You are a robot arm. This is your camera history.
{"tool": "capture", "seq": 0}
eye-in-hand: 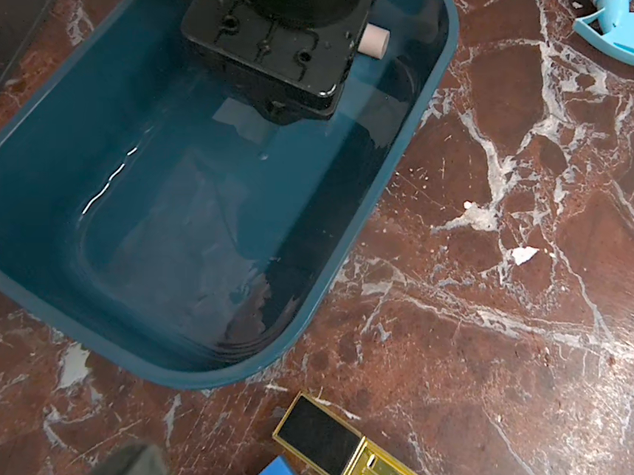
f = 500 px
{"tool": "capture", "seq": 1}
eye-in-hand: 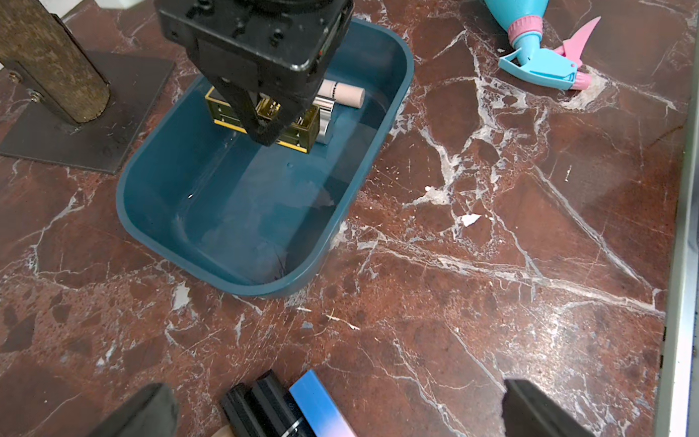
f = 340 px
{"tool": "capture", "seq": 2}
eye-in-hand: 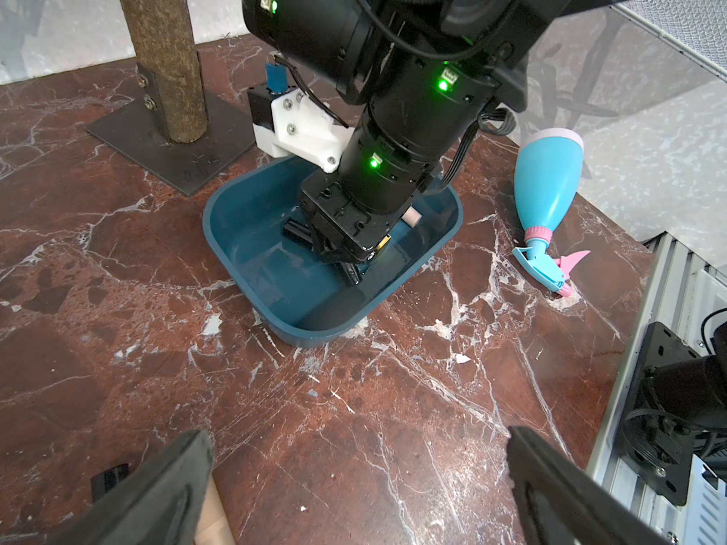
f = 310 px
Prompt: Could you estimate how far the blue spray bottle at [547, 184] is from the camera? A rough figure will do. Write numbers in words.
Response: forty-one centimetres

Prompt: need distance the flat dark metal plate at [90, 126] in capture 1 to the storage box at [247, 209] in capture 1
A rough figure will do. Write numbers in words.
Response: twenty centimetres

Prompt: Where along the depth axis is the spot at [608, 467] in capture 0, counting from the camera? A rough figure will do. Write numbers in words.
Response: twenty-five centimetres

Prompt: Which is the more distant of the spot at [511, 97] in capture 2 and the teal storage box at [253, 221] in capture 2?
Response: the teal storage box at [253, 221] in capture 2

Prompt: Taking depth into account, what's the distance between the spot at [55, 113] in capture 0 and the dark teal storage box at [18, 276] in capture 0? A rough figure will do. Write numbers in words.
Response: eight centimetres

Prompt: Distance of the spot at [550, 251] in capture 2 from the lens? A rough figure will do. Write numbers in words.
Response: forty-four centimetres

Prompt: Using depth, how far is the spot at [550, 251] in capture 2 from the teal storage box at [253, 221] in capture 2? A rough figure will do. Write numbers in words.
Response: forty centimetres

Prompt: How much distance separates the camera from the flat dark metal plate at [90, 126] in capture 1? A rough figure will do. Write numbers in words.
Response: thirty-four centimetres

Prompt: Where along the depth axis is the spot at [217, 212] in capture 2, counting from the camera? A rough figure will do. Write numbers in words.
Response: twenty-six centimetres

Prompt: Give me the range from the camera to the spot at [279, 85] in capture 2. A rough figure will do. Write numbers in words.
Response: twenty-two centimetres

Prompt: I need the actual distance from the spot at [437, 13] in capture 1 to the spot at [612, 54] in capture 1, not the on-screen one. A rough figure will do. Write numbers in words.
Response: nineteen centimetres

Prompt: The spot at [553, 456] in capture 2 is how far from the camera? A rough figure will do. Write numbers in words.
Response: eight centimetres

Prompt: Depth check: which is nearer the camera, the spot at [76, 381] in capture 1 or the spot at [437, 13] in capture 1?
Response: the spot at [76, 381] in capture 1

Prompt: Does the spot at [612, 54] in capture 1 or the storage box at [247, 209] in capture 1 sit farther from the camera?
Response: the spot at [612, 54] in capture 1

